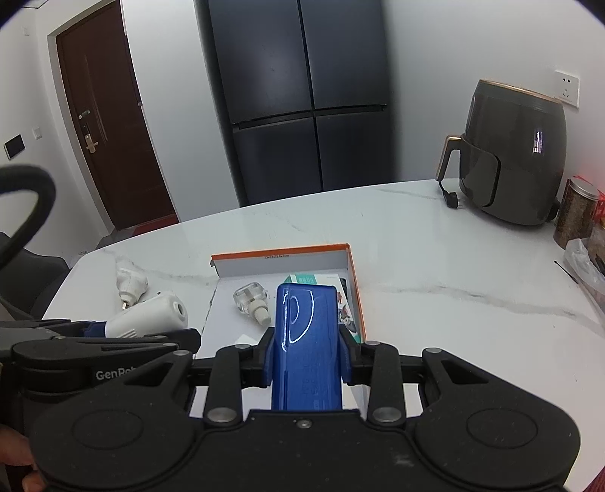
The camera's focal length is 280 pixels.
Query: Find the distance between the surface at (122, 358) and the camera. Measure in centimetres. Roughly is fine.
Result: Somewhere near 10 cm.
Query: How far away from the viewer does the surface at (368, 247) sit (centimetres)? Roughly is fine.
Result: The depth is 50 cm.
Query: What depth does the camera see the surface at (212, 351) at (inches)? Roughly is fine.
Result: It's about 14 in away.
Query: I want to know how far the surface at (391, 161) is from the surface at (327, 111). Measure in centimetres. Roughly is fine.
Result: Just about 46 cm.
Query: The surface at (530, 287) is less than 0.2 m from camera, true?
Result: No
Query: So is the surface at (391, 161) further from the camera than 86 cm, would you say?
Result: Yes
